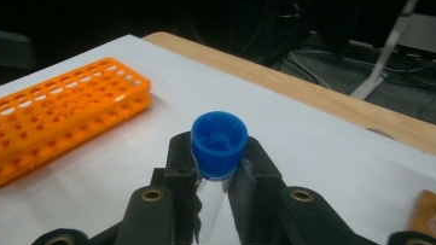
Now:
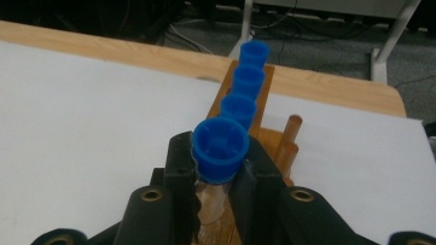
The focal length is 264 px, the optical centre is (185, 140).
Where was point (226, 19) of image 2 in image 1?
[354, 56]
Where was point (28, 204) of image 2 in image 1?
[223, 212]
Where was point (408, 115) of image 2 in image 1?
out of view
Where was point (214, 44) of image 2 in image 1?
[335, 79]
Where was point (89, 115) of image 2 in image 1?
[269, 143]
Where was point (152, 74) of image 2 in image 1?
[326, 116]
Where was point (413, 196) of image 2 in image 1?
out of view
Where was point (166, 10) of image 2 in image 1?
[290, 36]
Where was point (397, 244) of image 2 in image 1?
on the gripper
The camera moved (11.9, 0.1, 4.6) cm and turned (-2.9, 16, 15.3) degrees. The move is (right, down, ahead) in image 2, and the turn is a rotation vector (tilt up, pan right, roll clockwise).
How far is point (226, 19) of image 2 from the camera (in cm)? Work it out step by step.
Match in image 1: (354, 56)
Lens distortion: small
Without the rotation = (354, 56) rotated by (2.9, -16, -15.3) degrees = (241, 23)
Shift in x = 241 − 226 = 15 px
Pixels from centre = 241 − 185 = 56 px
Depth = (focal length × move right − pixels from centre × move ahead) ÷ shift = (264 × 11.9 − 56 × 4.6) ÷ 15 = (3141.6 − 257.6) ÷ 15 = 2884 ÷ 15 = 192.3 cm
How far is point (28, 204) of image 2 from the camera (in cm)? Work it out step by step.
Match in image 1: (223, 212)
Lens distortion: small
Without the rotation = (223, 212) rotated by (2.9, -16, -15.3) degrees = (165, 195)
Shift in x = 165 − 28 = 137 px
Pixels from centre = 165 − 185 = -20 px
Depth = (focal length × move right − pixels from centre × move ahead) ÷ shift = (264 × 11.9 − (-20) × 4.6) ÷ 137 = (3141.6 − (-92)) ÷ 137 = 3233.6 ÷ 137 = 23.6 cm
